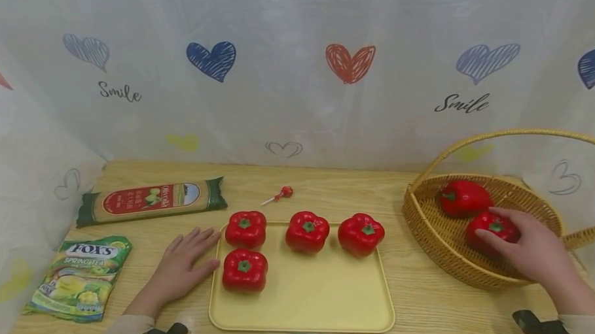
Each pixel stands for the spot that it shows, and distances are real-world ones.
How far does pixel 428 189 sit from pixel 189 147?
1.719 feet

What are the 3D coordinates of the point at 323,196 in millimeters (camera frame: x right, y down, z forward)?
(57, 73, 694)

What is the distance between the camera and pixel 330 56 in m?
0.477

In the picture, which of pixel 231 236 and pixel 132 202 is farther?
pixel 132 202

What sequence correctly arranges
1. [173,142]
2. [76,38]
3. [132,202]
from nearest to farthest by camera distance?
1. [76,38]
2. [132,202]
3. [173,142]

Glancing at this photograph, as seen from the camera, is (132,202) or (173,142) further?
(173,142)

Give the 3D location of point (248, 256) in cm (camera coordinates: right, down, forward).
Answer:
(-7.9, 16.0, 47.7)

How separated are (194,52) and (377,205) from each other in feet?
1.636

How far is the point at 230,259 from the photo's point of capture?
0.473 m

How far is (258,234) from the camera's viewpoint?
1.678ft

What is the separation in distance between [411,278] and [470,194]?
0.219 meters

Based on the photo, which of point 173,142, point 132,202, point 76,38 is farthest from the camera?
point 173,142

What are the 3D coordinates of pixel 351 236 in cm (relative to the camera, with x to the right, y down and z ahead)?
(9.2, 13.4, 53.2)

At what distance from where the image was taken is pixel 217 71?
1.613 ft

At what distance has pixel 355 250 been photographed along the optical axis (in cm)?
54.4

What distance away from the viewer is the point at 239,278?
449 millimetres

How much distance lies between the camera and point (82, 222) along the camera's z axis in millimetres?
562

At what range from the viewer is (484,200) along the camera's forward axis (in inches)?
26.19

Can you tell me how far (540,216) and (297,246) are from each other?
489mm

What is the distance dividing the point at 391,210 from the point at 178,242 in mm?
456

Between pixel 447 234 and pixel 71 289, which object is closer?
pixel 71 289

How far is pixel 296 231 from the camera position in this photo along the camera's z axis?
1.715ft

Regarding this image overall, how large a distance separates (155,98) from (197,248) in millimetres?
316
